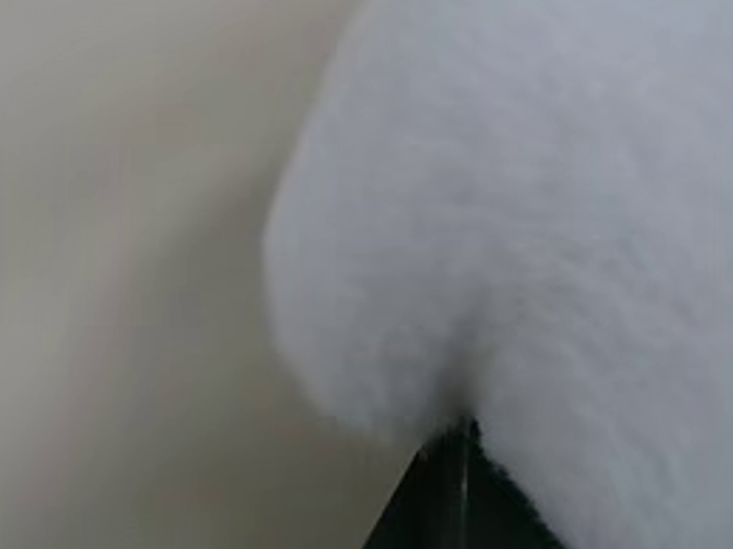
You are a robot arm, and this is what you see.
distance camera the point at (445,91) 2.8 in
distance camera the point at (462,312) 2.8 in
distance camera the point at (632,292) 2.5 in
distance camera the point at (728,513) 2.5 in
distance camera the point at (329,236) 3.1 in
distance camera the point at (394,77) 3.0 in
